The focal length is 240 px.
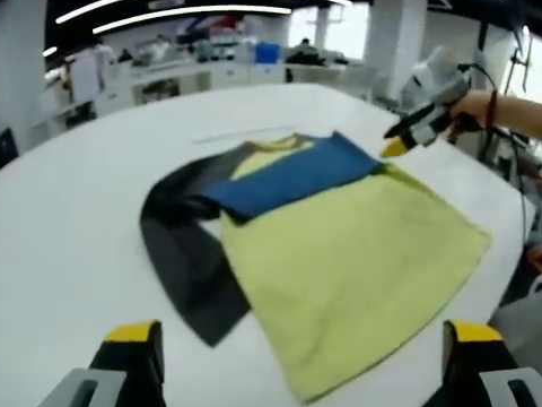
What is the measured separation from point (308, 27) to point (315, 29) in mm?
226

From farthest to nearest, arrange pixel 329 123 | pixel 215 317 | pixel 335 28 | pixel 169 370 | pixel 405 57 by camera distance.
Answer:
pixel 335 28, pixel 405 57, pixel 329 123, pixel 215 317, pixel 169 370

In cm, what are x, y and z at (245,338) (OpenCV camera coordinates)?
(-2.4, 11.3, 18.0)

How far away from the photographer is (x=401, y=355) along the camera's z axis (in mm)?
156

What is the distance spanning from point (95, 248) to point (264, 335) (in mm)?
249

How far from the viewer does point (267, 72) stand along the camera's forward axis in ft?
7.467

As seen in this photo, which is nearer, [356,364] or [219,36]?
[356,364]

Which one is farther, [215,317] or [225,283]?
[225,283]

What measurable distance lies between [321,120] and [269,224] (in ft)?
1.495

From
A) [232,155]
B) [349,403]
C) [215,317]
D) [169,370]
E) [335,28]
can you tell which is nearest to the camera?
[349,403]

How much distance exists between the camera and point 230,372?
0.507 feet

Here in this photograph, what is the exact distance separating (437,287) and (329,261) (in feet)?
0.434

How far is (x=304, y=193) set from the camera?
338 millimetres

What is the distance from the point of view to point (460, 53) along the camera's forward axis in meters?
2.844

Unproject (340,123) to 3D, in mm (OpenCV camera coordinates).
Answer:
(189, -226, 628)

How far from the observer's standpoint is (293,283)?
0.226m

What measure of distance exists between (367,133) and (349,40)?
17.720 ft

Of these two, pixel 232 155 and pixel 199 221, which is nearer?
pixel 199 221

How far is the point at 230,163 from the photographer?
0.417 m

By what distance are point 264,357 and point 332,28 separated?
6406mm

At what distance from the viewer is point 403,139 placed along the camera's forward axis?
0.322 m

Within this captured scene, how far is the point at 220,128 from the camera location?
0.572 metres

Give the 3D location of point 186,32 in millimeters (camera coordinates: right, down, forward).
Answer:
(-2220, -4248, 4587)
